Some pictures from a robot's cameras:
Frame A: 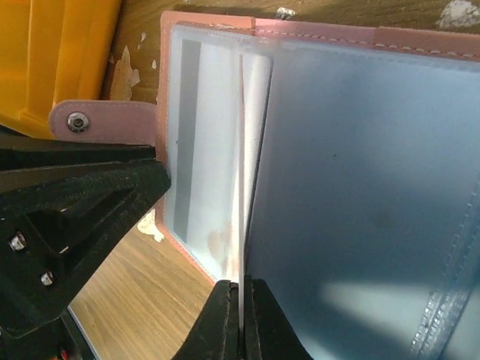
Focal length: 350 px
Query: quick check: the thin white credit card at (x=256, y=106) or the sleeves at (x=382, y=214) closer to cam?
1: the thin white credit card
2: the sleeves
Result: 2
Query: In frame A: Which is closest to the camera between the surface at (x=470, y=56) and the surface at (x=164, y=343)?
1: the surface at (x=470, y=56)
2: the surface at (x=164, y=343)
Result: 1
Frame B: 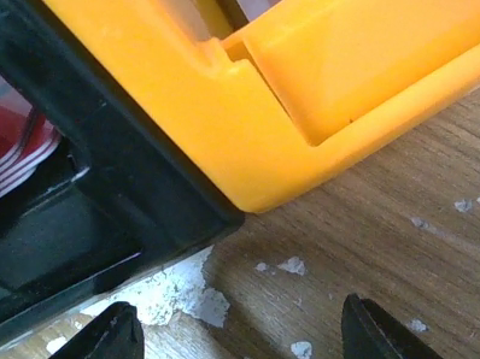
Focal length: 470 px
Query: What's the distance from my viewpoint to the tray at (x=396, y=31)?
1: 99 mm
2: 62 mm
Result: 2
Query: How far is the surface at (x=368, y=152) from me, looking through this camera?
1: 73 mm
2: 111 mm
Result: 1
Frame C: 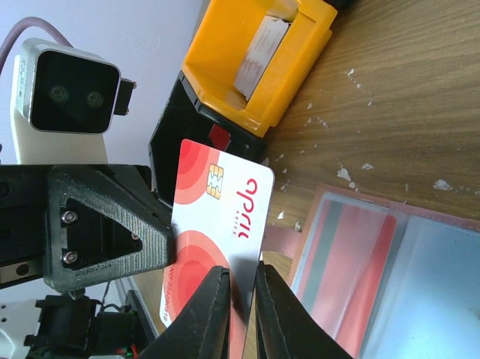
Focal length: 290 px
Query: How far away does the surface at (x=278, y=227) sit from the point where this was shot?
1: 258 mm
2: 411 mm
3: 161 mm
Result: 1
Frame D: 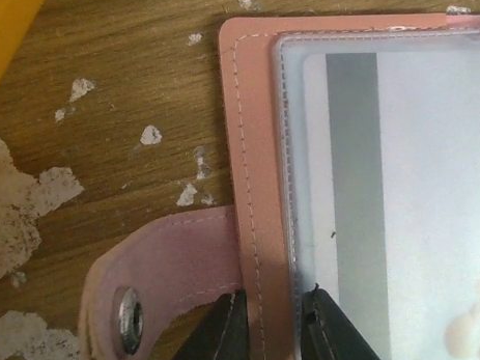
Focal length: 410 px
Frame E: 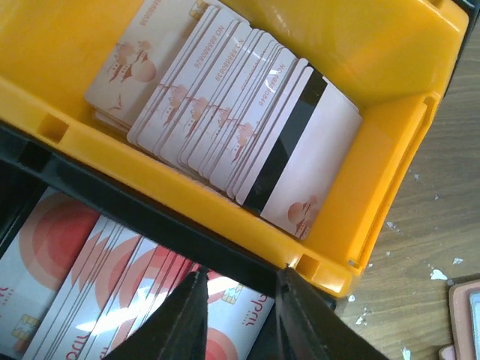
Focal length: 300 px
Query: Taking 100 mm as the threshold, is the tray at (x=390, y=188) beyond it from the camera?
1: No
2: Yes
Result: 2
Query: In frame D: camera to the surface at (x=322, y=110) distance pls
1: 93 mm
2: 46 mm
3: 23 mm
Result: 1
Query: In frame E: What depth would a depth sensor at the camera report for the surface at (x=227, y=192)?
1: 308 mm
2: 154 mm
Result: 2
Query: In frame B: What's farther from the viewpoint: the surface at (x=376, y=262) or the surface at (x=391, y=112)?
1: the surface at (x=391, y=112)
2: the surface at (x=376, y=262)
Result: 2
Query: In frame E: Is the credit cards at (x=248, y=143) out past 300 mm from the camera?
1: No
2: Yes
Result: 1
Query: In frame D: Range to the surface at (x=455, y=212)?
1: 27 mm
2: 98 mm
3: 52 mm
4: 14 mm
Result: 2
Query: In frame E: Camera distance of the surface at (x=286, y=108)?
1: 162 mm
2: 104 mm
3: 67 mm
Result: 1
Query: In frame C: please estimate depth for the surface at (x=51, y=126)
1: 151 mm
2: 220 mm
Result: 1
